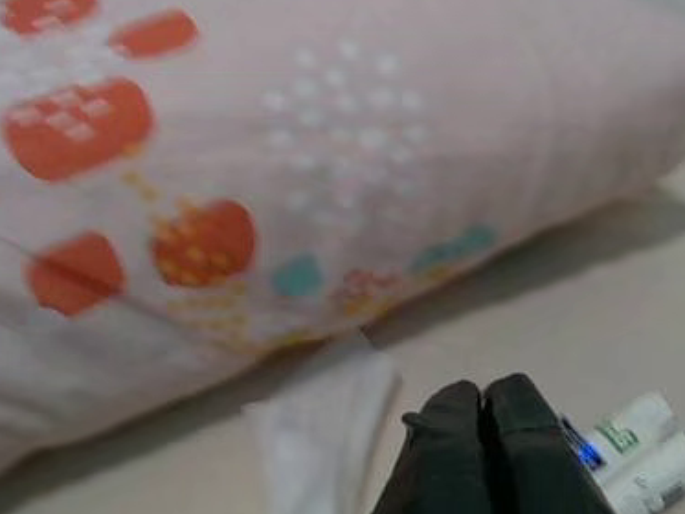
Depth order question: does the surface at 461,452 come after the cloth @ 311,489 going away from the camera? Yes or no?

No.

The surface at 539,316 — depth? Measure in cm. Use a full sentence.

The camera's distance to the surface at 539,316 comes out to 31.8cm.

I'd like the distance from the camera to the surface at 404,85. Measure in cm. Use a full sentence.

Seen from the camera, the surface at 404,85 lies at a depth of 26.9cm.

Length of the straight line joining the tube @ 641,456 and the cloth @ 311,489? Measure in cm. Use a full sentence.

Measured point to point, the tube @ 641,456 and the cloth @ 311,489 are 12.1cm apart.

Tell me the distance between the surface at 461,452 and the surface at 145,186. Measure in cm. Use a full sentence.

Between the surface at 461,452 and the surface at 145,186, the distance is 20.2cm.

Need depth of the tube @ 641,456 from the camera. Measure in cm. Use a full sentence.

The tube @ 641,456 has a depth from the camera of 25.6cm.

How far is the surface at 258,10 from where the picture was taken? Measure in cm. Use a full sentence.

The estimated depth of the surface at 258,10 from the camera is 27.9cm.

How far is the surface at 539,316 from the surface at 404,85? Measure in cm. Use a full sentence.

The surface at 539,316 and the surface at 404,85 sit about 11.7cm from each other.

